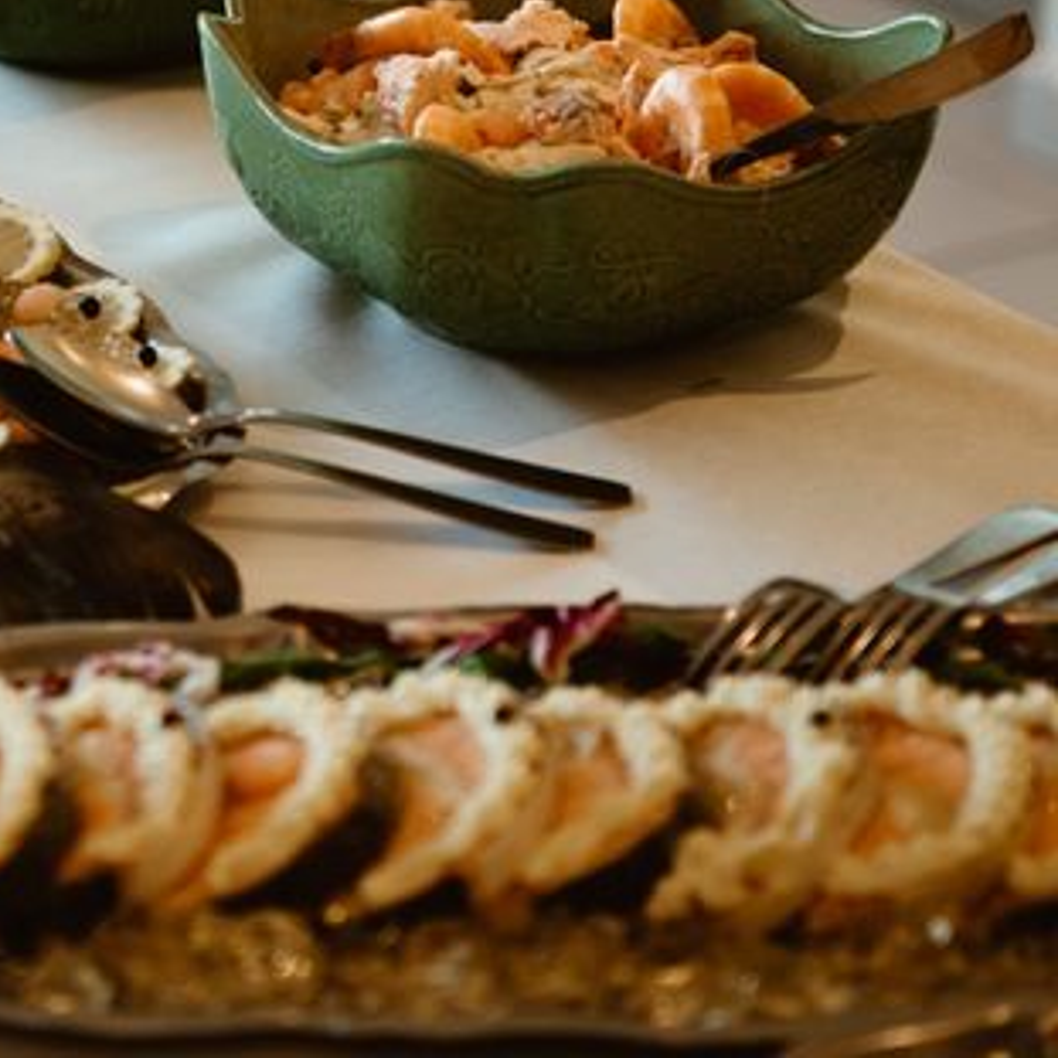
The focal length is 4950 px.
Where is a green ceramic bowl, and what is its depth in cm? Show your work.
Position in the image: (590, 209)
Edge pixels: (222, 141), (910, 182)
Size in the image = √((910 - 222)² + (182 - 141)²) = 689 px
True size ≈ 22.5 cm
Distance from the camera = focal length × true size / size in the image = 4950 × 22.5 / 689 = 161.6 cm
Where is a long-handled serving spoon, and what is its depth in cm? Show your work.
Position in the image: (192, 423)
Edge pixels: (8, 341), (627, 498)
Size in the image = √((627 - 8)² + (498 - 341)²) = 639 px
True size ≈ 20.2 cm
Distance from the camera = focal length × true size / size in the image = 4950 × 20.2 / 639 = 156.5 cm
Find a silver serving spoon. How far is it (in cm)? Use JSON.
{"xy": [161, 450], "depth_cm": 155.9}
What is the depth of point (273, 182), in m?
1.673
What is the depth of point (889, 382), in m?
1.632
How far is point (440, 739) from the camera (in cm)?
132.3
